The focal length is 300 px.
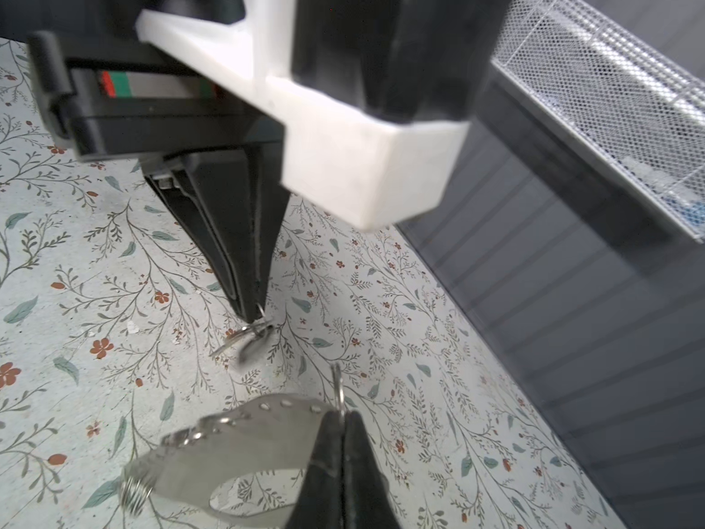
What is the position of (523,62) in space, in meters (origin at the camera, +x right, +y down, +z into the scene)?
(0.256, -0.285, 0.457)

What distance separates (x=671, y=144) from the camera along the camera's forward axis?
0.396 meters

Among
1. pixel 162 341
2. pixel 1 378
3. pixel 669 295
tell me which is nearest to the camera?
pixel 1 378

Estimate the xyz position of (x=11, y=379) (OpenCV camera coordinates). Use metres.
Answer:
(-0.281, 0.089, 0.245)

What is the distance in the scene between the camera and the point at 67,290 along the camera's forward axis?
302mm

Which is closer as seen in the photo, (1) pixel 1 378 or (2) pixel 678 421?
(1) pixel 1 378

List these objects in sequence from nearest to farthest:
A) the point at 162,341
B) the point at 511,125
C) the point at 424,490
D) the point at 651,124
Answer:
the point at 162,341
the point at 424,490
the point at 651,124
the point at 511,125

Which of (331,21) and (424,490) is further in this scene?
(424,490)

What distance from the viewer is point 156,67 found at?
0.279ft

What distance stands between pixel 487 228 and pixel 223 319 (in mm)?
538

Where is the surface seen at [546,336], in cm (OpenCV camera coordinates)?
(37.6, 13.0, 60.9)

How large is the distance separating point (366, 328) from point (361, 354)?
0.157ft

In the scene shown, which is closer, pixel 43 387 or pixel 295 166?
pixel 295 166

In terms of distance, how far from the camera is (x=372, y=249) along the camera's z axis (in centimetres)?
63.8

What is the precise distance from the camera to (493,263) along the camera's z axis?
65.2cm

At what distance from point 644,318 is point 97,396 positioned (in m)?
0.741

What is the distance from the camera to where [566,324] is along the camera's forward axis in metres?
0.583

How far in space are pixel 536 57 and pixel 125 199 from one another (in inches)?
24.18

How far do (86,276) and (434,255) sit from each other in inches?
25.18

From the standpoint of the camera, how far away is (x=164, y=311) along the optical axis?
0.342m

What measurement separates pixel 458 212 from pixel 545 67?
0.290 metres

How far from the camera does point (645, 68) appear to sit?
411 mm

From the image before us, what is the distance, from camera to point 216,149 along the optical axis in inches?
3.96
